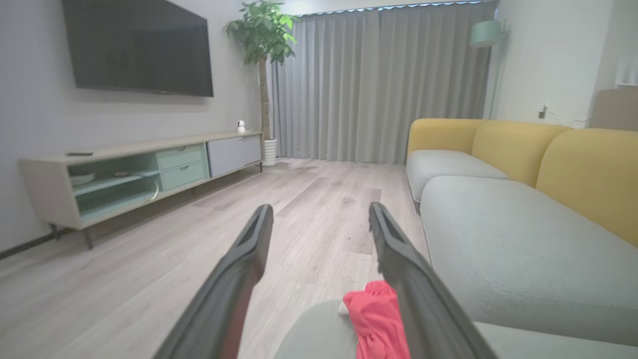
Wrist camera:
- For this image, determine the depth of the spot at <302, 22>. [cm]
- The depth of the spot at <302, 22> is 346.9 centimeters.
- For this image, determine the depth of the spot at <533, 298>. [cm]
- The camera sees the spot at <533, 298> at a depth of 52.2 centimeters.
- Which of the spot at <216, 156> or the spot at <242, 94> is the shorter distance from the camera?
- Measured from the camera, the closer of the spot at <216, 156> and the spot at <242, 94> is the spot at <216, 156>.
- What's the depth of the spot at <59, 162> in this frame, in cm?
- Relative to the camera, the spot at <59, 162> sits at a depth of 112.0 centimeters.
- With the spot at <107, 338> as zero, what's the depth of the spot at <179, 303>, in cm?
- Measured from the camera, the spot at <179, 303> sits behind the spot at <107, 338> by 16.2 centimeters.
